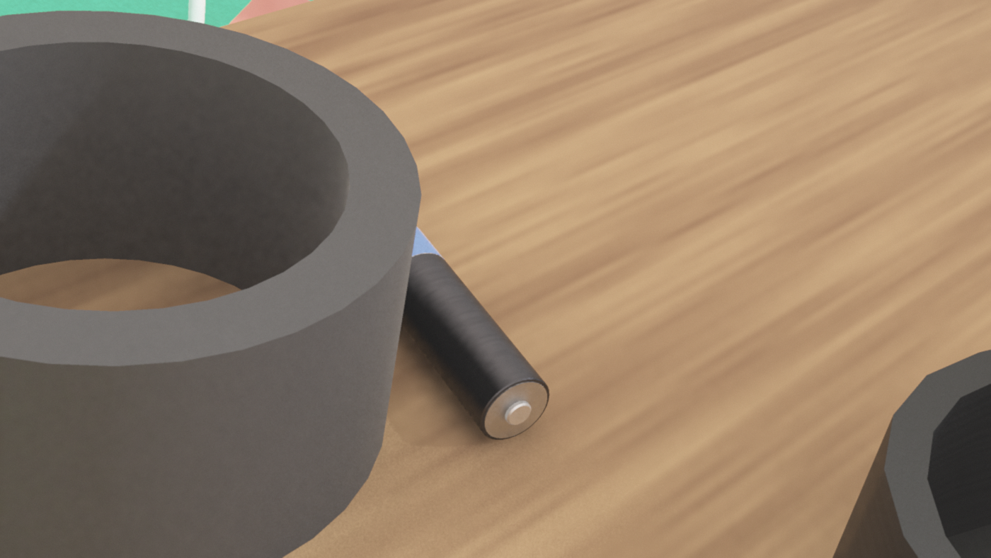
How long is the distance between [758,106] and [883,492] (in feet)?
0.615

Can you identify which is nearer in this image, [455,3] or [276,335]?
[276,335]

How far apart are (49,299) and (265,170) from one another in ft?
0.159

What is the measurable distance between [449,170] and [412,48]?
0.056 meters

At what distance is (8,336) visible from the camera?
0.202m

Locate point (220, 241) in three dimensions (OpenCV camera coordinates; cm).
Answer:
(-5.3, -0.7, 29.1)

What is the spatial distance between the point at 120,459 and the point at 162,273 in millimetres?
89

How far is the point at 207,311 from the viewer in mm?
213

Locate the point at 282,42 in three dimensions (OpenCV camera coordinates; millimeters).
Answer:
(-53, -59, 376)

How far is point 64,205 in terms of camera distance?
0.286 m

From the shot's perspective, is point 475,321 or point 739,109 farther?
point 739,109

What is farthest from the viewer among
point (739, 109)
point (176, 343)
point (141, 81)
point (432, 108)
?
point (739, 109)

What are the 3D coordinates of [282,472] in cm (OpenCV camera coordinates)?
(-3.2, 2.9, 22.9)

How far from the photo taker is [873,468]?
0.231 m

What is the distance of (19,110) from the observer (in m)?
0.269

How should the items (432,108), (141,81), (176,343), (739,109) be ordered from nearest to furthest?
(176,343) → (141,81) → (432,108) → (739,109)

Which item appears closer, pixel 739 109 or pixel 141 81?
pixel 141 81

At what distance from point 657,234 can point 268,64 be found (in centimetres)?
10.3

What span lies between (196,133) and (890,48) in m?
0.229

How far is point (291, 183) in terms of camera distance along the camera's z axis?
27.3cm

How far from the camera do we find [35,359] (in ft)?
0.655

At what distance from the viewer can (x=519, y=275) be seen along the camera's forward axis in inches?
12.37

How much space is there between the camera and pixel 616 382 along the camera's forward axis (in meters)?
0.291
